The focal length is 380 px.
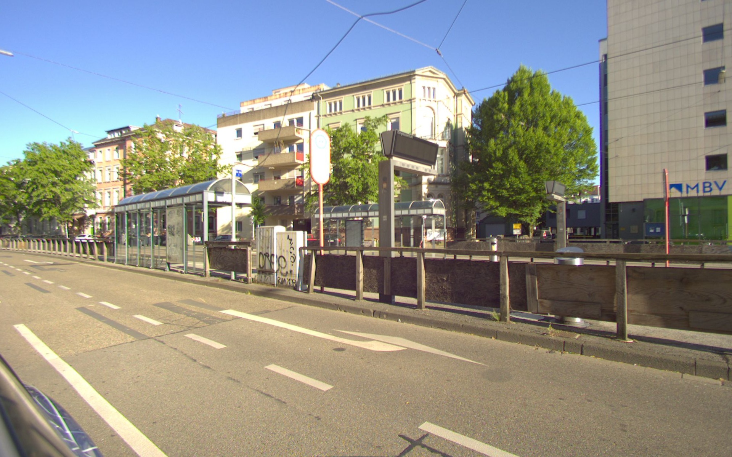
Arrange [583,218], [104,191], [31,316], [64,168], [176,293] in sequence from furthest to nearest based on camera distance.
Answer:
[583,218]
[104,191]
[64,168]
[176,293]
[31,316]

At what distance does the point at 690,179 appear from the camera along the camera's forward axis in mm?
30189

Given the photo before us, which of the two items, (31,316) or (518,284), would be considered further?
(31,316)

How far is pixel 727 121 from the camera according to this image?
94.4ft

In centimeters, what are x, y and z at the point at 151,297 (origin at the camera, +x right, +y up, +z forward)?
(-484, -159, 882)

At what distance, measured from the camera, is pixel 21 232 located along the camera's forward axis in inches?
2851

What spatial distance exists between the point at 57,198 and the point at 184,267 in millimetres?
55427

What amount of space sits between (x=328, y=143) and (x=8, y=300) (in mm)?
8038

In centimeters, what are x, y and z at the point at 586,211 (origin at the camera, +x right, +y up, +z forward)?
(3800, 253, 6376)

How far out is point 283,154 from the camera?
134 ft

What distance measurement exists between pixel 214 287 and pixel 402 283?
562cm

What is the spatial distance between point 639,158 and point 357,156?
24.0m

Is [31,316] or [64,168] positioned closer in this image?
[31,316]

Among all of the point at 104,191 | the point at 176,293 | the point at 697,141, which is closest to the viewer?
the point at 176,293

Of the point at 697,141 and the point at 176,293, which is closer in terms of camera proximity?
the point at 176,293

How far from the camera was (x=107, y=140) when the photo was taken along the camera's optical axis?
61.6m

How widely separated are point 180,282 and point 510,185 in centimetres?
2517

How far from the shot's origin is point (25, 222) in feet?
236

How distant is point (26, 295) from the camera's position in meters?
9.47

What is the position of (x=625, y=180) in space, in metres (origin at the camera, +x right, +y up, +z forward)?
(22.99, 3.97, 32.99)

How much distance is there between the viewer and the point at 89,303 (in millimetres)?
8169

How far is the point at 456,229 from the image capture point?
131 feet

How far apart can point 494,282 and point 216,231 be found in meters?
61.2
